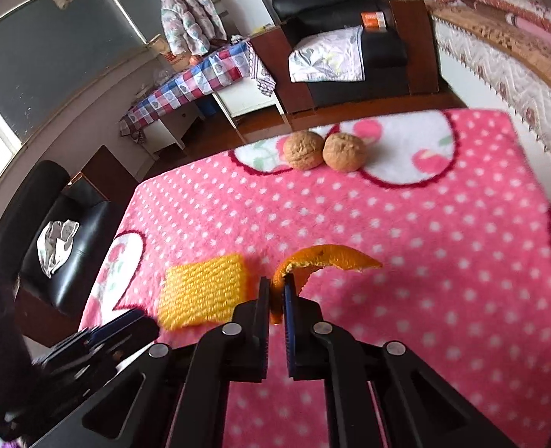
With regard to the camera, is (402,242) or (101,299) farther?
(101,299)

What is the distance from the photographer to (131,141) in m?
1.66

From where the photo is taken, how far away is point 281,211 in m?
0.20

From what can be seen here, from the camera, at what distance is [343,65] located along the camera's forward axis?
36.14 inches

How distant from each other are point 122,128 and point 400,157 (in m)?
2.05

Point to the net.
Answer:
(205, 292)

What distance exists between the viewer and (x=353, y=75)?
941 mm

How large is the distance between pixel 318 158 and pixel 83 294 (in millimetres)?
1026

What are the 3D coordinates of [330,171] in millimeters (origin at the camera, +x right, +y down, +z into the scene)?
(49, -46, 204)

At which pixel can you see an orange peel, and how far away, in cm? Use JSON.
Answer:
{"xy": [324, 261], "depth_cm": 10.8}

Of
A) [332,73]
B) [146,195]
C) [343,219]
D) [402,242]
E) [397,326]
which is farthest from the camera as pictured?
[332,73]

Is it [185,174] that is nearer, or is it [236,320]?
[236,320]

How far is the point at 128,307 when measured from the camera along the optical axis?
0.696ft

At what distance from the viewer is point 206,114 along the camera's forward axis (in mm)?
1940

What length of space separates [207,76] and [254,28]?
667 mm

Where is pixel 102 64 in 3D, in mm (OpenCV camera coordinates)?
(-1467, -1341, 1254)

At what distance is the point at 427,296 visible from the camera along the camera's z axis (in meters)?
0.12

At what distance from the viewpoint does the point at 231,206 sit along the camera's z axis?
232mm

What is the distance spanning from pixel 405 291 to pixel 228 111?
158.2 cm
